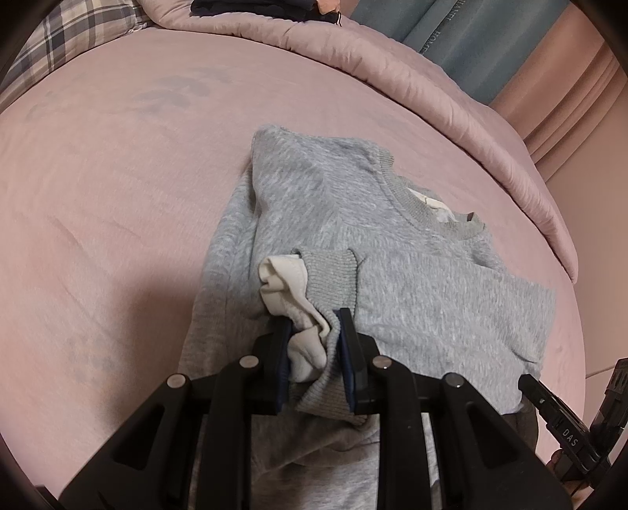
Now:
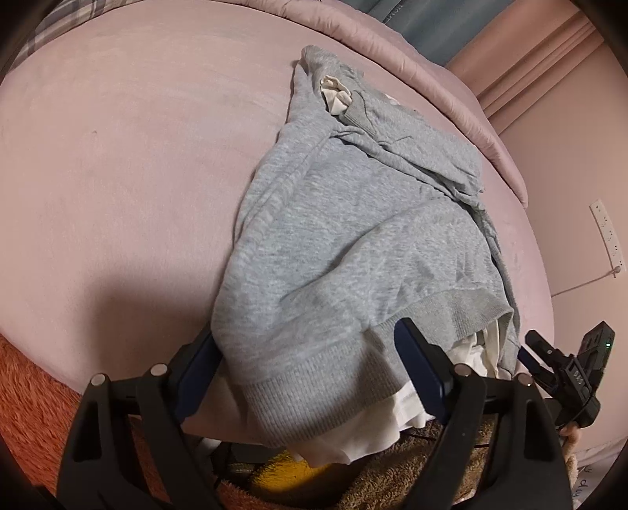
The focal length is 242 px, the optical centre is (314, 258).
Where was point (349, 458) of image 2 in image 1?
out of view
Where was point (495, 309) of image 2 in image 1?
out of view
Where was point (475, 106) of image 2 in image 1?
[523, 152]
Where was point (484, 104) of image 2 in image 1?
[531, 149]
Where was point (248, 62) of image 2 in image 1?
[127, 210]
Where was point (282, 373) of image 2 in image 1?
out of view
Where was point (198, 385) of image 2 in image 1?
on the gripper
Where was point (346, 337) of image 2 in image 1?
out of view
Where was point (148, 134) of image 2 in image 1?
out of view
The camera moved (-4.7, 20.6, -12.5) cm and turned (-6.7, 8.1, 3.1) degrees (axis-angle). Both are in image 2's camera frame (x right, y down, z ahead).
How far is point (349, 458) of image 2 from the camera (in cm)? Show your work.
Match in image 1: out of view, so can't triangulate
Estimated depth: about 8.5 cm
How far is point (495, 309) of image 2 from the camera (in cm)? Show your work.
Match in image 1: out of view, so can't triangulate
Estimated depth: about 16.2 cm
